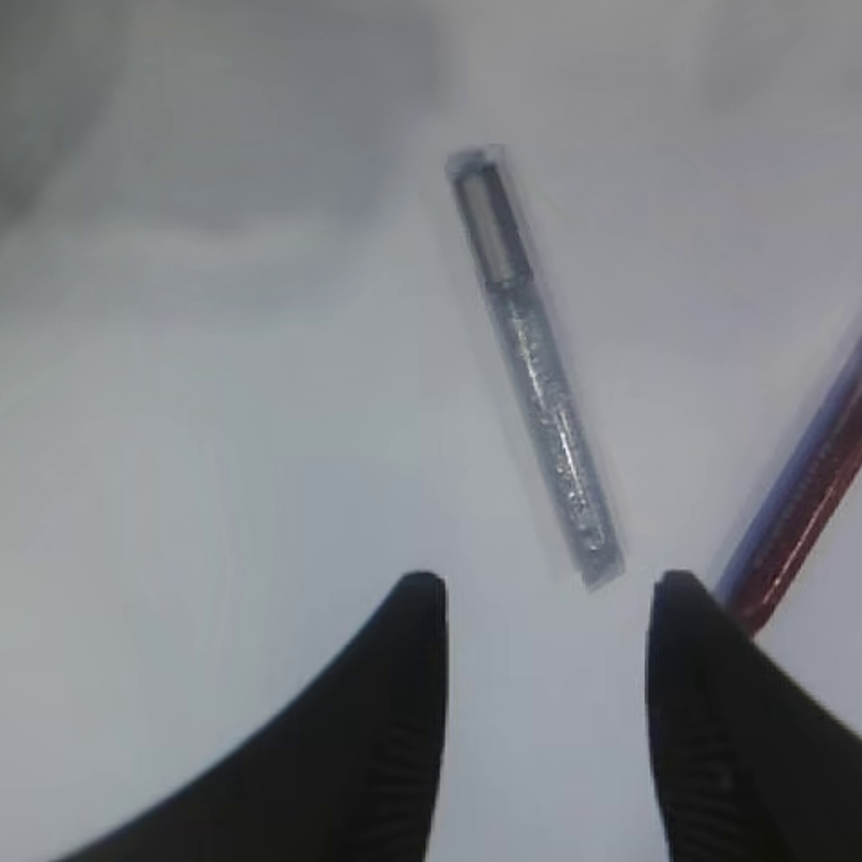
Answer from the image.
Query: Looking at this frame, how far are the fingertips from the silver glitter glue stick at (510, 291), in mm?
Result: 138
